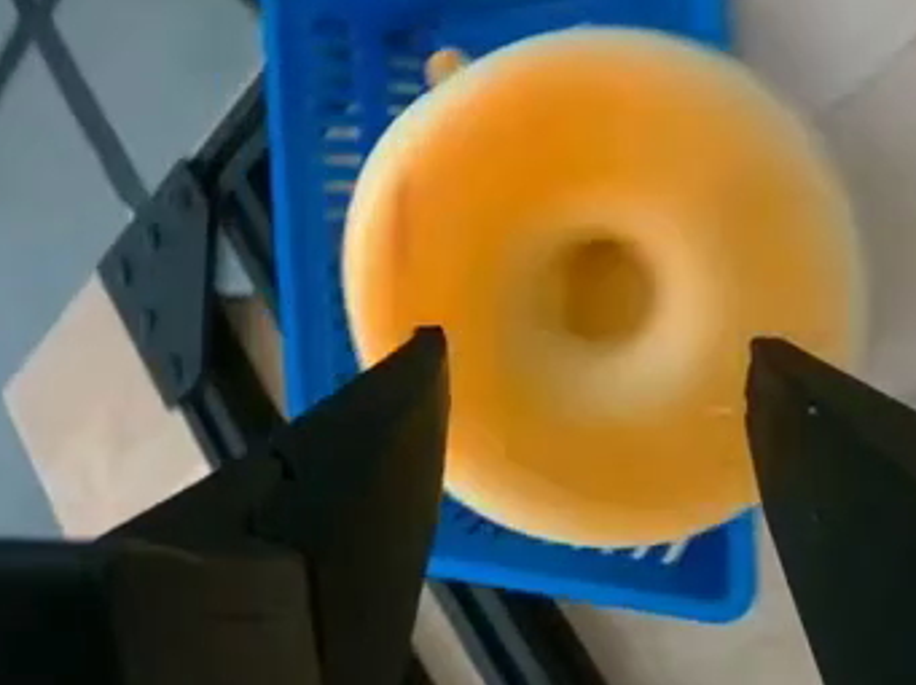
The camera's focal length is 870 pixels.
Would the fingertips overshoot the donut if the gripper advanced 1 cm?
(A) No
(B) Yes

(A)

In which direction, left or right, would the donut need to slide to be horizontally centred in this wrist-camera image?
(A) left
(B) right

(A)

